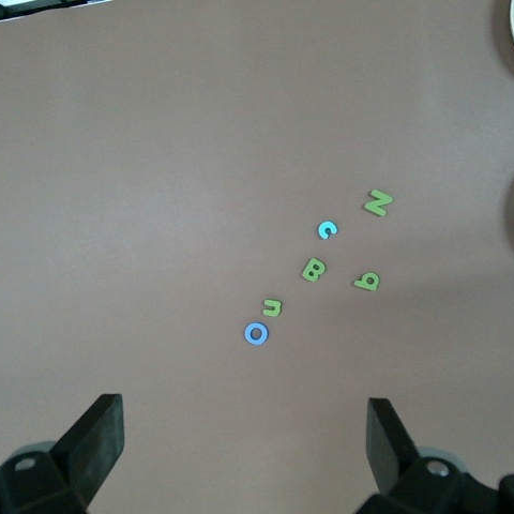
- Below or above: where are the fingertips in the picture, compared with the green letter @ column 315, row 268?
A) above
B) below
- B
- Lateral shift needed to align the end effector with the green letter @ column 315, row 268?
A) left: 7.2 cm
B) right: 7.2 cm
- B
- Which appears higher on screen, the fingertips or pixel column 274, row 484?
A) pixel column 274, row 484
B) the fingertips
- B
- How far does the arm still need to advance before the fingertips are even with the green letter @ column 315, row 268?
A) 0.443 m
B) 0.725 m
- A
